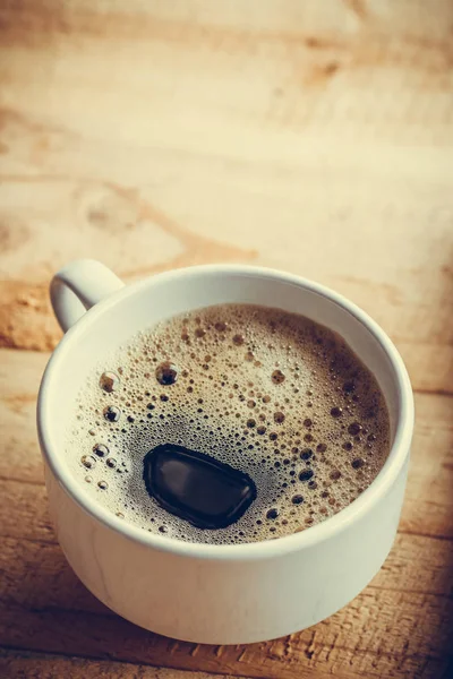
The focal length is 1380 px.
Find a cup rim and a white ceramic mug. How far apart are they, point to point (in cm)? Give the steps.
Cup rim: at (230, 549), depth ≈ 29.6 cm
White ceramic mug: at (211, 569), depth ≈ 29.9 cm
Difference in the image plane ≈ 0.6 cm
Depth difference = 29.9 - 29.6 = 0.3 cm
Distance = √(difference in the image plane² + depth difference²) = √(0.6² + 0.3²) = 0.7 cm
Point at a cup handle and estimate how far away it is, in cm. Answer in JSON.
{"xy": [80, 289], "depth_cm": 35.7}
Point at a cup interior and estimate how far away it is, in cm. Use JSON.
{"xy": [195, 297], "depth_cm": 36.6}
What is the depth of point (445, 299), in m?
0.43
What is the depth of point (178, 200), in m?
0.47
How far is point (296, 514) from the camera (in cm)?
33.3
